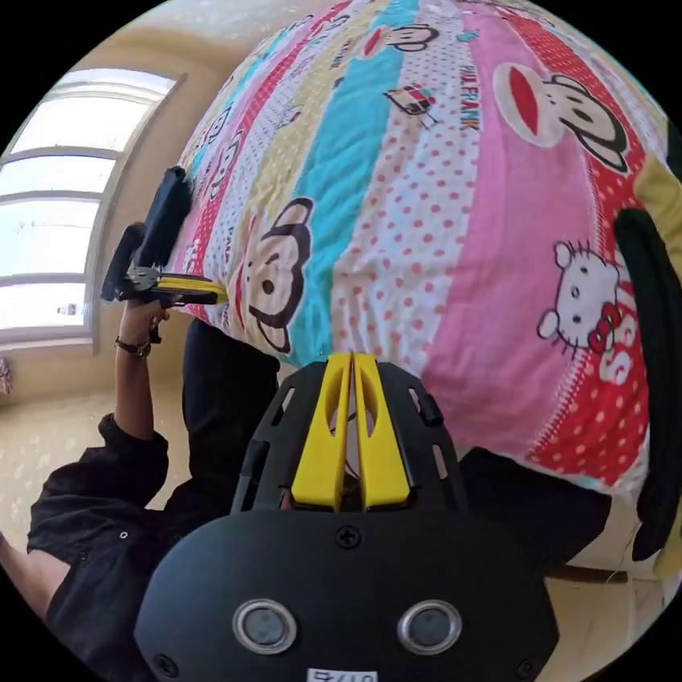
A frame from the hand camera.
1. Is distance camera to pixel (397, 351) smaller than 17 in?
yes
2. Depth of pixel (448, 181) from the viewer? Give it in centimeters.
16.7 cm
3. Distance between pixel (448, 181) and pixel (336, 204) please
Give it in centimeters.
12.0 cm
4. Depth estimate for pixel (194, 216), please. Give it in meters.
0.491 m
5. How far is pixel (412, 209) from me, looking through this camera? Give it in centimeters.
18.5 cm
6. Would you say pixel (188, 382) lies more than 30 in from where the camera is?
no
